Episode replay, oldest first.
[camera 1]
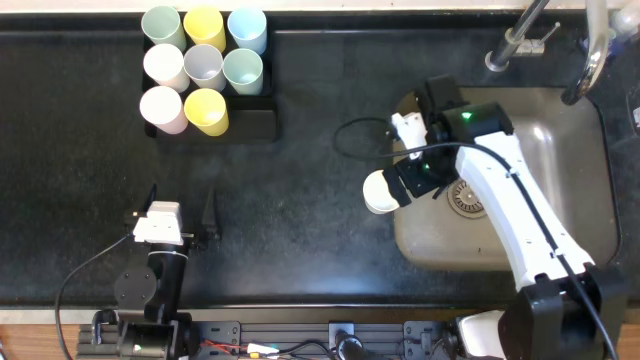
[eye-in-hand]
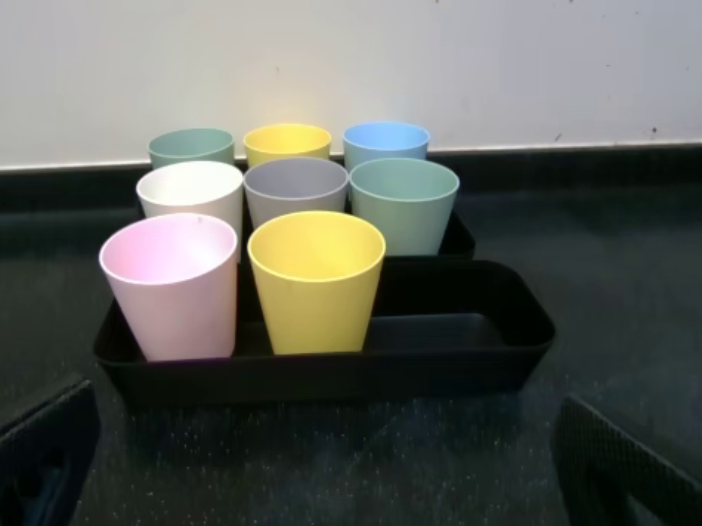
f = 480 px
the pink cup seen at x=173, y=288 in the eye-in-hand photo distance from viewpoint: 24.0 centimeters
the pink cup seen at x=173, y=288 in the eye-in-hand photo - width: 6.6 centimeters
